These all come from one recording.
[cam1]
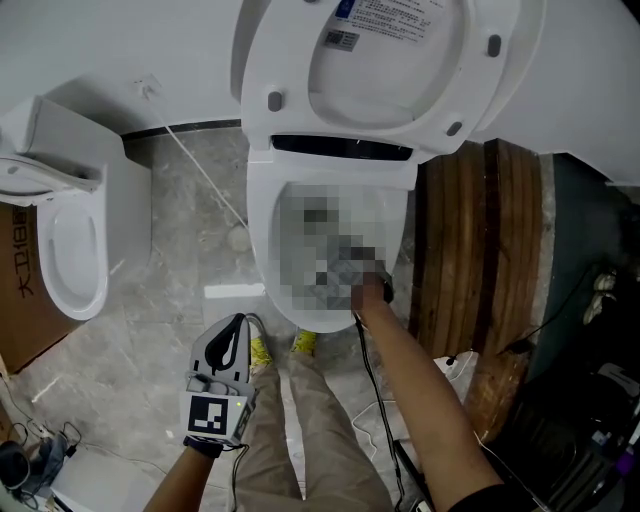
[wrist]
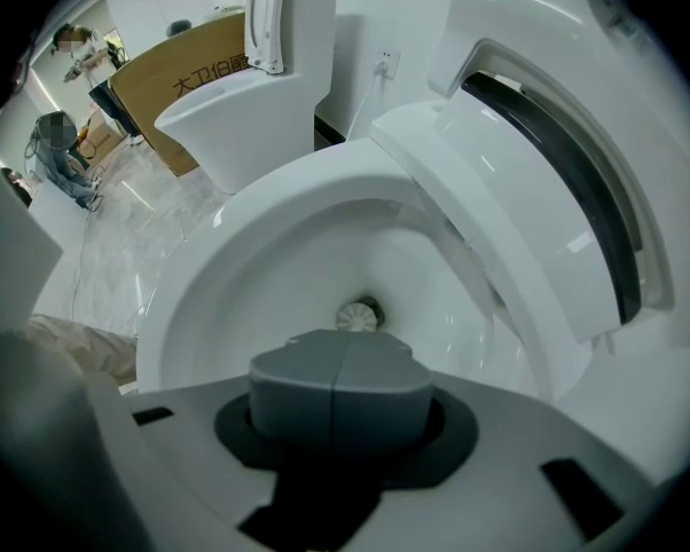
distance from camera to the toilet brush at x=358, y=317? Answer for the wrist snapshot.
0.341 m
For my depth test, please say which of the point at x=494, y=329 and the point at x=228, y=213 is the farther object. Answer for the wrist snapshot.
the point at x=494, y=329
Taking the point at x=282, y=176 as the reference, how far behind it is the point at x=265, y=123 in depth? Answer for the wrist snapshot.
0.254 m
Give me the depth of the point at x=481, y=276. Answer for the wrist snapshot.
0.192 m
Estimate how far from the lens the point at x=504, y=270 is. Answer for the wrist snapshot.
0.127 m
